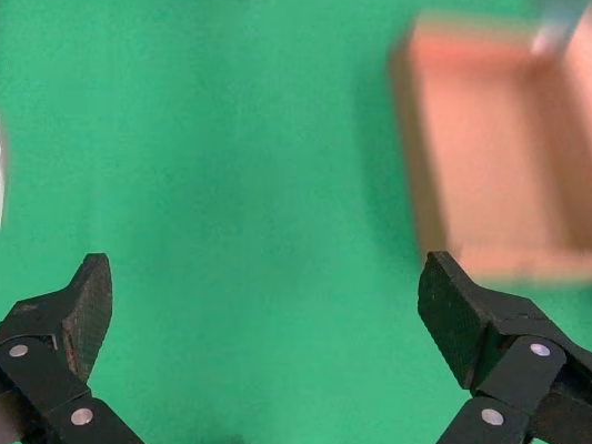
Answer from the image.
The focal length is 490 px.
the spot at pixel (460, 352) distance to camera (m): 0.13
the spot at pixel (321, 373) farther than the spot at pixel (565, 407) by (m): 0.28
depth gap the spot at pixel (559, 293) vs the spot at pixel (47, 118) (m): 0.09
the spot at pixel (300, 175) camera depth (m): 0.43
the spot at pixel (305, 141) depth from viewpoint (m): 0.45
